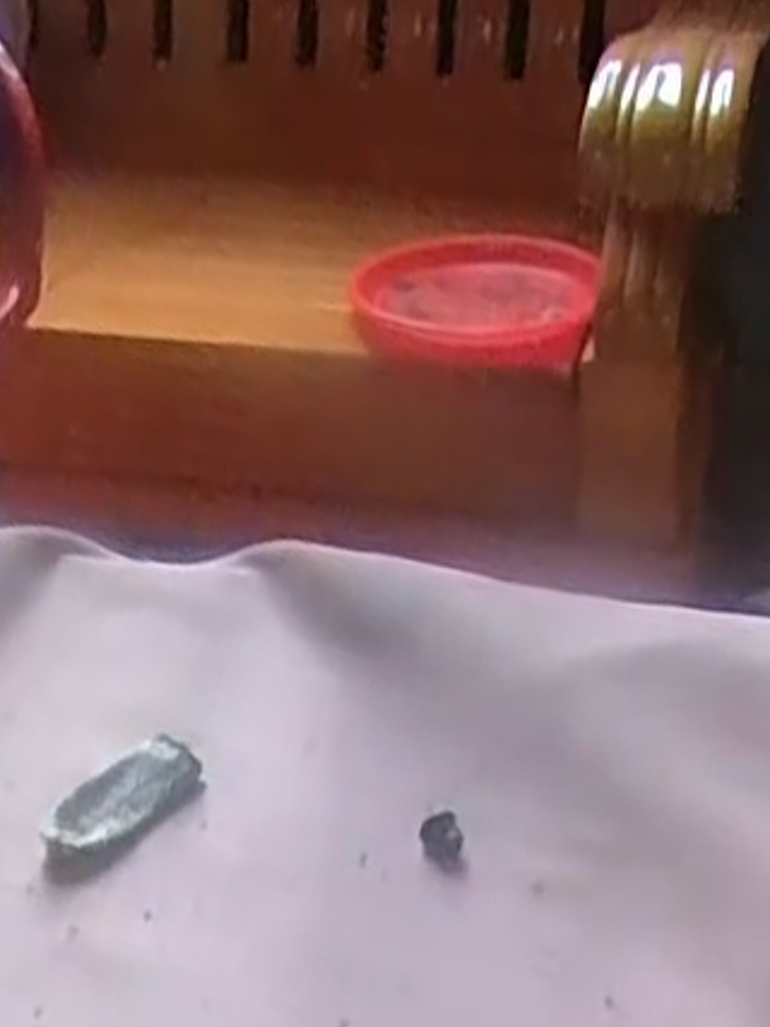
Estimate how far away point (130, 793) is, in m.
0.488
